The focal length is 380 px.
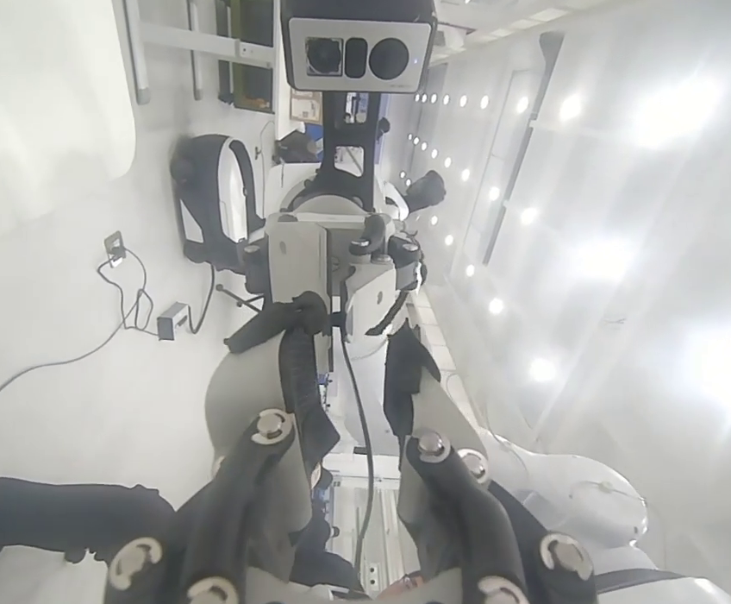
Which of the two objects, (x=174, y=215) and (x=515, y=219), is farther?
(x=515, y=219)

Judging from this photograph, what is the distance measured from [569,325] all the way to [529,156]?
8.754 feet

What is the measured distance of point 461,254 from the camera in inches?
285.79

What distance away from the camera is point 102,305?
1518mm

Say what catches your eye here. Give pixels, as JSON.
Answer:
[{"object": "thin black strip", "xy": [359, 413]}]

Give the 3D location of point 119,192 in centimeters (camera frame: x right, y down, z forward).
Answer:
(-99.0, -41.9, 160.6)

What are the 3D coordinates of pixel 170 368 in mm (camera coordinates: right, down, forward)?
(-1131, 400, 2179)

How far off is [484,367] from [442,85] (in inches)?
198.00

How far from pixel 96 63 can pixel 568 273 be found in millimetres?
5509

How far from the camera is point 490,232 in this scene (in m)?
6.636

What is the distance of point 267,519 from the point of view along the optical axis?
7.4cm

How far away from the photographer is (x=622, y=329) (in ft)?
14.012

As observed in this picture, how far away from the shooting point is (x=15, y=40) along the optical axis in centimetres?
29.0

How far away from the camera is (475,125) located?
7194mm

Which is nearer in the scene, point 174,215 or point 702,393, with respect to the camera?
point 174,215

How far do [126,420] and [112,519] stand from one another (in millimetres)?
1068

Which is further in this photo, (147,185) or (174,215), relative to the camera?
(174,215)

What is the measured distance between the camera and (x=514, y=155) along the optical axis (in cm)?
625.1
